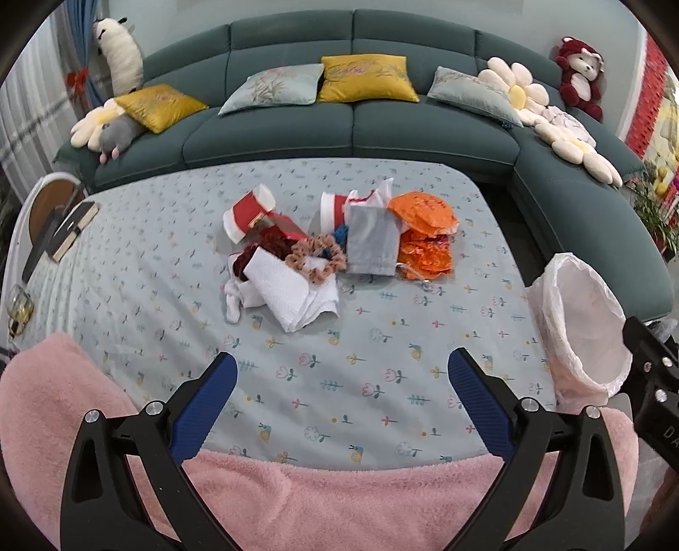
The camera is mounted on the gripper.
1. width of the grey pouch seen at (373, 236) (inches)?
I'd say 2.7 in.
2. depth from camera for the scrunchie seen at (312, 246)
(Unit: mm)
It's 343 mm away.
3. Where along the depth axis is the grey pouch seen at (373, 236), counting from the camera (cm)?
Its depth is about 34.5 cm.
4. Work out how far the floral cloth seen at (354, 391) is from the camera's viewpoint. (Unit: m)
Approximately 0.262 m.
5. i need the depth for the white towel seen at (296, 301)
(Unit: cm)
Maybe 30.1 cm.
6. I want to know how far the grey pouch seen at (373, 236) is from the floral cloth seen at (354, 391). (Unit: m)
About 0.198 m.
